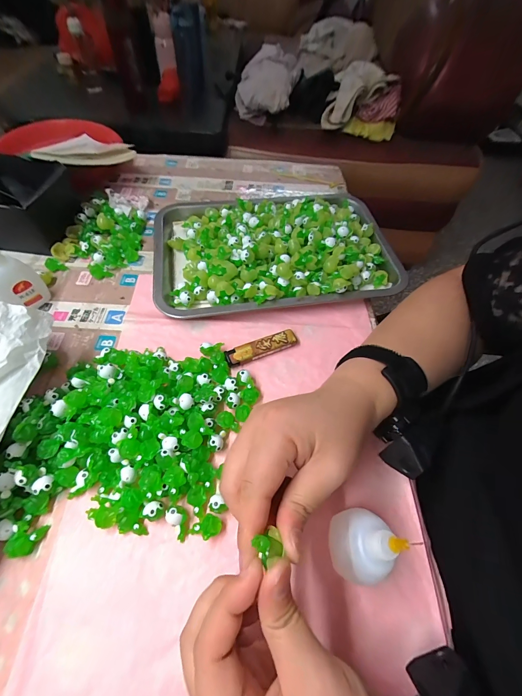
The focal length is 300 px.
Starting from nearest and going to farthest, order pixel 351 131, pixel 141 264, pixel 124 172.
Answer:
pixel 141 264
pixel 124 172
pixel 351 131

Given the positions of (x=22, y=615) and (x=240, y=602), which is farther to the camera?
(x=22, y=615)

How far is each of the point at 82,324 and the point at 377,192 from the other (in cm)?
96.1

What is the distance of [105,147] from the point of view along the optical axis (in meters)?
0.499

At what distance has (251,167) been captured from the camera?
514 millimetres

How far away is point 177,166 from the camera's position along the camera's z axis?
1.681 feet

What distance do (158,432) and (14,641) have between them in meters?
0.156

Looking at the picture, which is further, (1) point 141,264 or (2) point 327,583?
(1) point 141,264

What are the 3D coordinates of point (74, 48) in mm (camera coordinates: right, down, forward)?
(-594, -953, 955)

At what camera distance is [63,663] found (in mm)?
195

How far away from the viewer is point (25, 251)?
39.1 cm

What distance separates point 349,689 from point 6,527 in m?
0.249

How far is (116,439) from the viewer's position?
24.9 centimetres

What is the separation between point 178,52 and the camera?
0.850 metres

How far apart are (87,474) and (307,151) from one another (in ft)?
3.158

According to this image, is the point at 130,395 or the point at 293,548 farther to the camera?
the point at 130,395

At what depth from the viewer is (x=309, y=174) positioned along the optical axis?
505 mm

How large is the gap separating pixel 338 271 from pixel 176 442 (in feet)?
0.847

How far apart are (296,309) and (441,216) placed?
0.969 meters

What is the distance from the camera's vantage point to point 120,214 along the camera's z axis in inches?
16.65

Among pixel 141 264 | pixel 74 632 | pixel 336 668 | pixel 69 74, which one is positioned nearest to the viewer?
pixel 336 668

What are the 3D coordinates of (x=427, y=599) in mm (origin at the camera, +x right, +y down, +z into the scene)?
(123, 185, 220)

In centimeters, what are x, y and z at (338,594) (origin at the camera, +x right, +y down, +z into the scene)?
(5.7, 18.1, 22.0)
